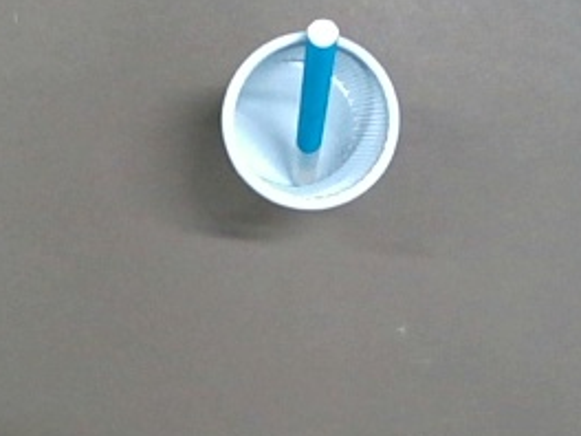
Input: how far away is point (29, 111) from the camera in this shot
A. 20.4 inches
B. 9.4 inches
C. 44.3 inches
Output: A. 20.4 inches
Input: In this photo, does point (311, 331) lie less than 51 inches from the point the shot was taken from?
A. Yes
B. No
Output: A. Yes
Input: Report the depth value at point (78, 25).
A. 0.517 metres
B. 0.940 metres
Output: A. 0.517 metres
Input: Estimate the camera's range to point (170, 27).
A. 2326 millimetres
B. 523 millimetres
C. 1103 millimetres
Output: B. 523 millimetres
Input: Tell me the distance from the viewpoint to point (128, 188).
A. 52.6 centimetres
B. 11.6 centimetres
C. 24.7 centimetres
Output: A. 52.6 centimetres
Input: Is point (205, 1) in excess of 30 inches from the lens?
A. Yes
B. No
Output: B. No
